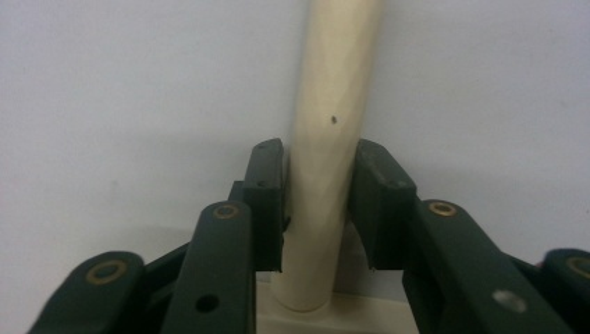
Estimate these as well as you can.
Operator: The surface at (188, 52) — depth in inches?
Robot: I'd estimate 4 in.
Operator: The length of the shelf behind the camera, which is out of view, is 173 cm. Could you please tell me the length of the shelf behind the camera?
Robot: 173 cm
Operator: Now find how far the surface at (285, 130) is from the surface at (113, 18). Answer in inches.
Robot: Around 3 in.
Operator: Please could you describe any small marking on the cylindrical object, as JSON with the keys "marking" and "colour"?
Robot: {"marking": "small spot", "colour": "dark"}
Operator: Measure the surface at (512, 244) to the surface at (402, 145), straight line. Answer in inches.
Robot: It comes to 2 in.
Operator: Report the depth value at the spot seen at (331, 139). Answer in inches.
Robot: 3 in or so.
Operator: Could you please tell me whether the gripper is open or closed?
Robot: Partly open, around an object
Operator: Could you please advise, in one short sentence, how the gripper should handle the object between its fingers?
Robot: Grip the pale rod firmly from both sides and keep it steady so that it doesn't twist or slip.
